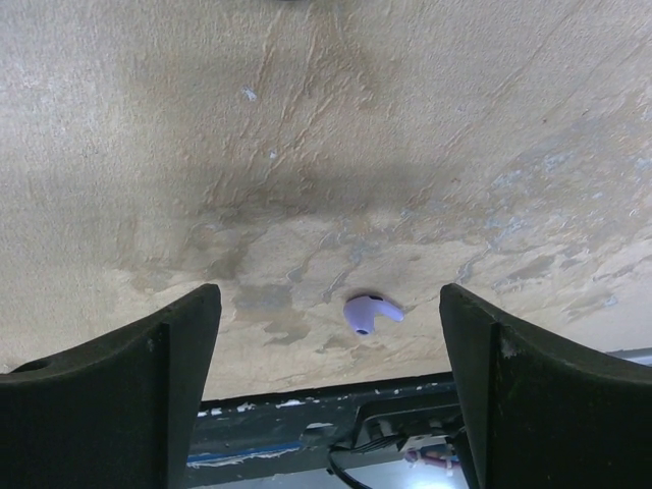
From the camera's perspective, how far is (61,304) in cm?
15.2

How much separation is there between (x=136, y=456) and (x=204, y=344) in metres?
0.05

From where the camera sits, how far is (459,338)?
0.13 metres

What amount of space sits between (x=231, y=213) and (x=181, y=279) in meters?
0.04

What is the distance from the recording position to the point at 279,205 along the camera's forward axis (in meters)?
0.14

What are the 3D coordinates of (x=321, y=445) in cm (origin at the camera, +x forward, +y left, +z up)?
(28.4, 0.8, -14.0)

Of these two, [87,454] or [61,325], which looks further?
[61,325]

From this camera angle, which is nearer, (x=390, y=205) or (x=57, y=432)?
(x=57, y=432)

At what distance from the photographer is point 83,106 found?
0.338ft

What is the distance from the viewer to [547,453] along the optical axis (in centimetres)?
7.6

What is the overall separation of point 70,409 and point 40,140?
79 mm

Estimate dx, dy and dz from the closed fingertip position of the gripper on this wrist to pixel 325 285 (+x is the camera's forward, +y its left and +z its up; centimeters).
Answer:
(2.2, 0.2, 0.0)

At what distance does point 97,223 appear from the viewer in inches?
5.09

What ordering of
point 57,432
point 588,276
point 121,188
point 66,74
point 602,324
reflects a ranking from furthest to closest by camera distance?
point 602,324
point 588,276
point 121,188
point 66,74
point 57,432

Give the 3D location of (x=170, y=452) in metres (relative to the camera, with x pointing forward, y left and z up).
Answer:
(0.104, 0.043, -0.053)

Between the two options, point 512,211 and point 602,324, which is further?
point 602,324

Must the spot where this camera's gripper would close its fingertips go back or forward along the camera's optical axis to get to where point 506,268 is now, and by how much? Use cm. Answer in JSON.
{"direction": "forward", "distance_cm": 3.7}

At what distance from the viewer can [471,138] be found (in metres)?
0.13

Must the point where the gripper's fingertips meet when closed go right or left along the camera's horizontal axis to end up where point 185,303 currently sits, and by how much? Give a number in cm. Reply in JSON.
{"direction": "left", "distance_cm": 4.3}

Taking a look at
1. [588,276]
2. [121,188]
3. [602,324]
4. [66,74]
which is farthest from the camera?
[602,324]

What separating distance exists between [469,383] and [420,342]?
0.10m

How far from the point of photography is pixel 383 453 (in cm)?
32.6

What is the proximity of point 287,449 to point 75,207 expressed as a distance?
0.729 feet

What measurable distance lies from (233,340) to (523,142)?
0.15 m

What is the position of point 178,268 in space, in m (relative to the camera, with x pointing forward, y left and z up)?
(0.150, 0.058, -0.007)

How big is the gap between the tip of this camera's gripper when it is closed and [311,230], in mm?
24

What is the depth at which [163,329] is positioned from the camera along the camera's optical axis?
0.10 metres
